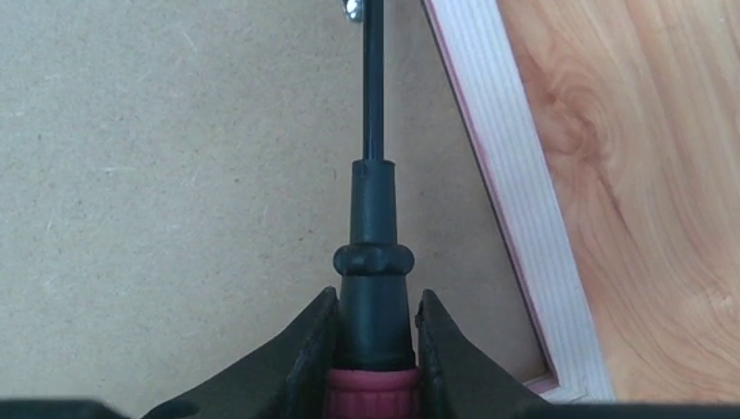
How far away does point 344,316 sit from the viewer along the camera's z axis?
115 mm

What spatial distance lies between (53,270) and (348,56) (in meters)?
0.09

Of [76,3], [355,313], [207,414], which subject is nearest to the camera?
[207,414]

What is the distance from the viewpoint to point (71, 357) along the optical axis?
0.524 feet

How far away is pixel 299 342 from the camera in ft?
0.35

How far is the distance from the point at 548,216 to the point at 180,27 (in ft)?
0.35

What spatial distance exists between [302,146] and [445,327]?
6.1 centimetres

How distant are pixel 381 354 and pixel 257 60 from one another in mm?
78

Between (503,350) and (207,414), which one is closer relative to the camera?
(207,414)

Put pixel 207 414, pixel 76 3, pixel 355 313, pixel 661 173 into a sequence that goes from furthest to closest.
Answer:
pixel 661 173 → pixel 76 3 → pixel 355 313 → pixel 207 414

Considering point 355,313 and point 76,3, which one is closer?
point 355,313

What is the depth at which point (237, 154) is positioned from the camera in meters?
0.15

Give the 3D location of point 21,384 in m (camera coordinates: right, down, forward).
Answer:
(-0.094, 0.047, 0.161)

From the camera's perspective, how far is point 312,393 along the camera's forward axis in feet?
0.33

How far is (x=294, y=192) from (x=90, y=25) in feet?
0.20

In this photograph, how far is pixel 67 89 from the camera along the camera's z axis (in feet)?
0.47

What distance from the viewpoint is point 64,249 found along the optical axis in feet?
0.50

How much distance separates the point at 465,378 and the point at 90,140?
0.11 metres

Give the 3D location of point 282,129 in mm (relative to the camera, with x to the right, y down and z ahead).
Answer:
(-22, -20, 148)

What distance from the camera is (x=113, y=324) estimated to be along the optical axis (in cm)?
15.8

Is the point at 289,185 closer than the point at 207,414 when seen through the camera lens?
No

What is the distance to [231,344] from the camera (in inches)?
6.29

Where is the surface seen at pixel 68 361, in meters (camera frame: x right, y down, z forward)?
(-0.081, 0.041, 0.160)
